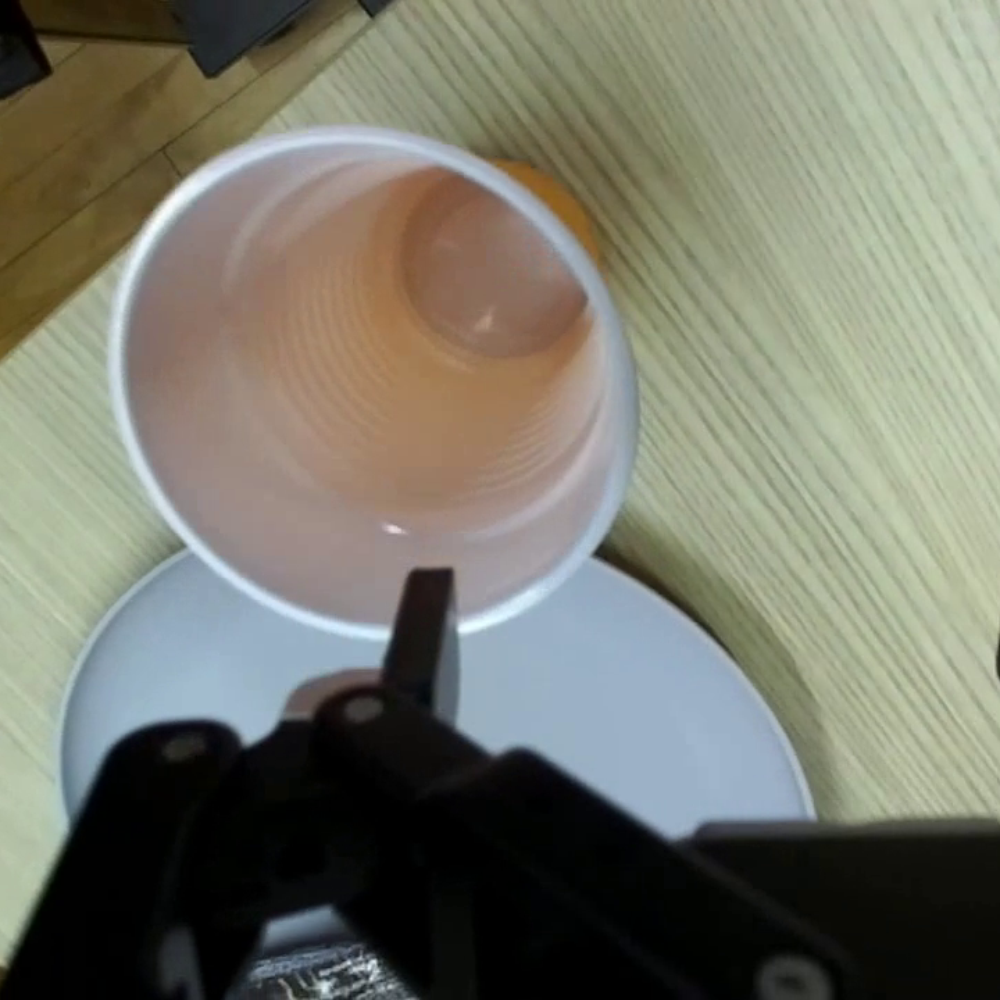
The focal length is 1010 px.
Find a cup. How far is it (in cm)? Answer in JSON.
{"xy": [372, 370], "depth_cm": 25.1}
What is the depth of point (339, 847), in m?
0.105
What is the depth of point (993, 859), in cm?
9.0
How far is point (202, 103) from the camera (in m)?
1.001
